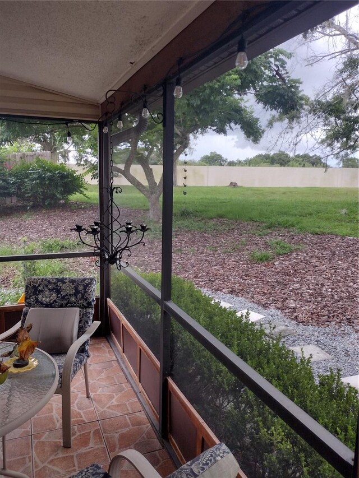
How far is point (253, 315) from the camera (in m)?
1.705
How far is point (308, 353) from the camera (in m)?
1.322
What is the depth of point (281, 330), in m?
1.532
